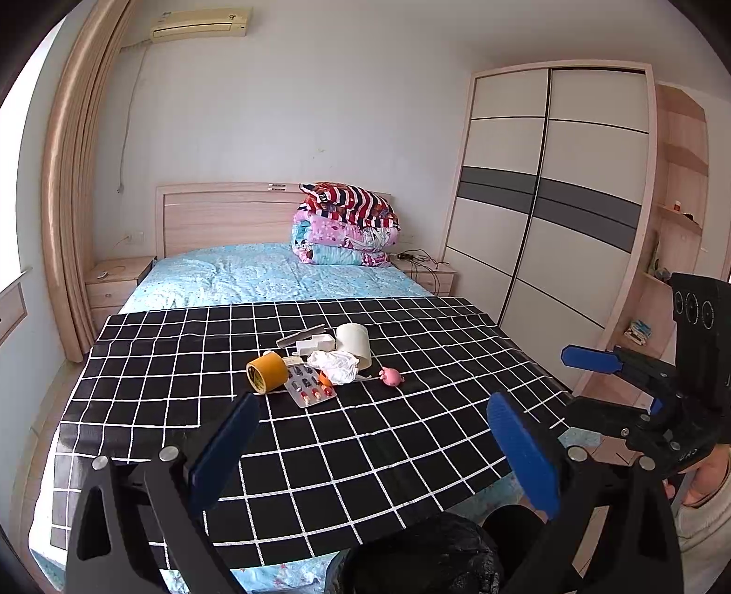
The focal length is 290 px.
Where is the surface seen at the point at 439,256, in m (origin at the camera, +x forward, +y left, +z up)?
(2.654, -0.700, 0.392)

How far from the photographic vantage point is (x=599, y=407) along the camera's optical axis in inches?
4.32

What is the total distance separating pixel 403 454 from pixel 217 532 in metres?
0.23

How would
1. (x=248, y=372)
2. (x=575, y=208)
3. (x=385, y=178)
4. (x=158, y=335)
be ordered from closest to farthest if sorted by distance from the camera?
1. (x=248, y=372)
2. (x=158, y=335)
3. (x=575, y=208)
4. (x=385, y=178)

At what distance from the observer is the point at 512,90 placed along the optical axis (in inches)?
66.54

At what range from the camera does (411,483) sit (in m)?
0.27

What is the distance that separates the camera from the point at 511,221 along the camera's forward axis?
1.92m

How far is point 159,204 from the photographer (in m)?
1.54

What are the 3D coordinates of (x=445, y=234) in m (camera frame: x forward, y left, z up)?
(2.590, -0.748, 0.601)

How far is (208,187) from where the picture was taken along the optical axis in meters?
1.65

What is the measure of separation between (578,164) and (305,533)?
2.18m

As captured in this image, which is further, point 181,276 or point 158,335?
point 181,276

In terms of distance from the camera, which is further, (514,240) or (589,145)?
(514,240)

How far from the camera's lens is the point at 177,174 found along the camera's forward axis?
1.54m

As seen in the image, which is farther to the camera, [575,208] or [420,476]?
[575,208]

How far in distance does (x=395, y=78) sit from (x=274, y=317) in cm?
229.0

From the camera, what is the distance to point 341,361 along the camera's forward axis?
0.41 metres

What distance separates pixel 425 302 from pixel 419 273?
1.44 meters

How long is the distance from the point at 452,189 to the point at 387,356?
2356 mm

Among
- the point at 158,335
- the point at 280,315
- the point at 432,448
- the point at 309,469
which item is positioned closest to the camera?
the point at 309,469

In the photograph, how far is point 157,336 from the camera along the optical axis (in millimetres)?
411

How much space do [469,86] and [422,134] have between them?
795mm

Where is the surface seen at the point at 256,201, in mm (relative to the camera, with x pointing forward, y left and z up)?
(1840, 765, 680)
